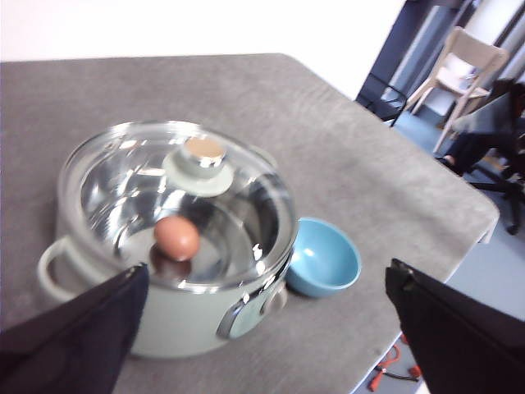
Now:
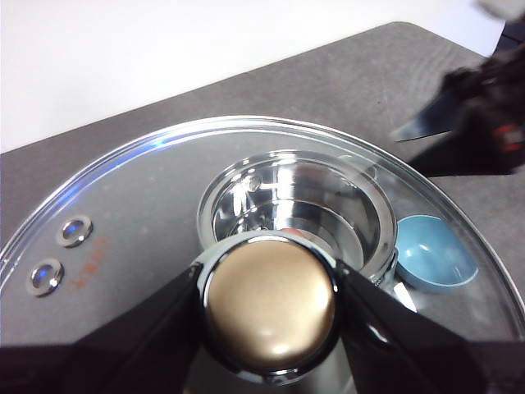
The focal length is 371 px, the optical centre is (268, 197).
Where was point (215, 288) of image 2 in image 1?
moved
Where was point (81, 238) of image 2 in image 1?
out of view
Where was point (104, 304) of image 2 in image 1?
out of view
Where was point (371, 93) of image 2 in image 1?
[259, 107]
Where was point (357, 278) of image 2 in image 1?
on the gripper
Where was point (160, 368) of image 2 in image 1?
on the gripper
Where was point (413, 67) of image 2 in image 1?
[297, 95]
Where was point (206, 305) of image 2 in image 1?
moved
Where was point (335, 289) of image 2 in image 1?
moved
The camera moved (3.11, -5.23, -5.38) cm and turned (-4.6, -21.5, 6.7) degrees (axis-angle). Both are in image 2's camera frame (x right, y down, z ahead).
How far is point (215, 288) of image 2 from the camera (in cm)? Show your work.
In image 1: it moved, so can't triangulate
Depth ≈ 10.4 cm
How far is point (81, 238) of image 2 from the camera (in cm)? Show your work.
In image 1: out of view, so can't triangulate
Depth ≈ 18.1 cm
